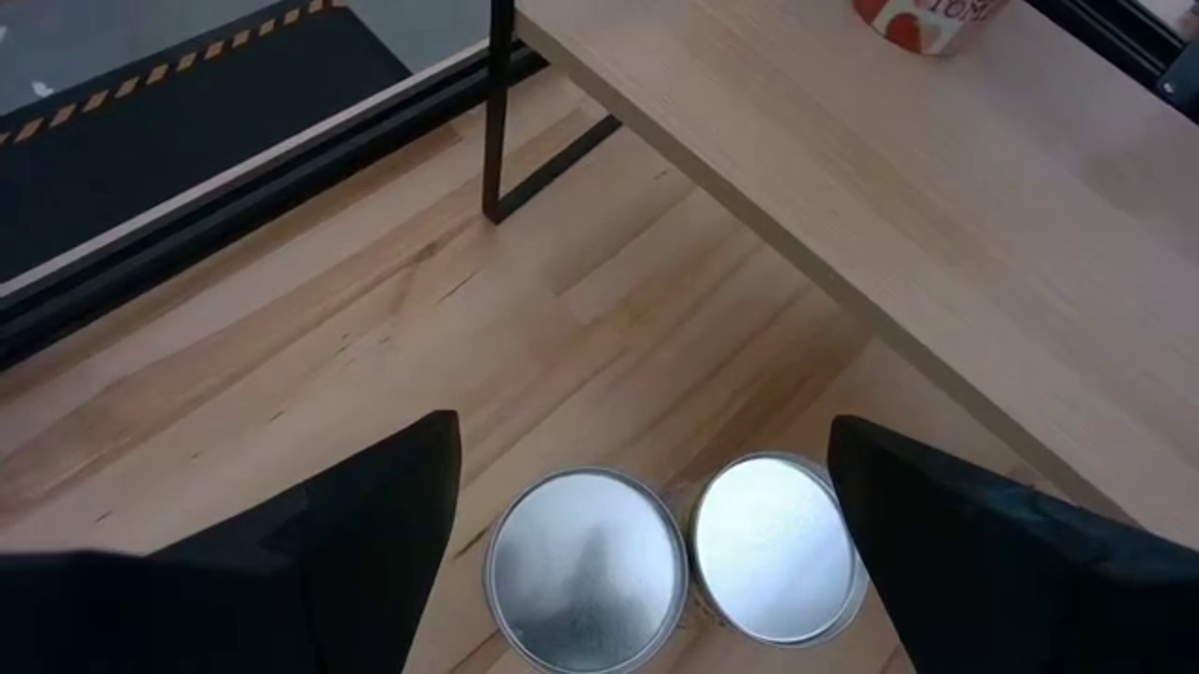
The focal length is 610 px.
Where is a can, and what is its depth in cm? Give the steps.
Location: (585, 568)
Opposite edges: (484, 571), (686, 571)
Size in the image = 686 − 484 = 202 px
Physical size ≈ 6.9 cm
Distance = focal length × physical size ÷ size in the image = 610 × 6.9 ÷ 202 = 20.8 cm
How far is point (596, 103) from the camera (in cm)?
40.3
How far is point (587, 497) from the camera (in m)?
0.212
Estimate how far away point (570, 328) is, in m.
0.340
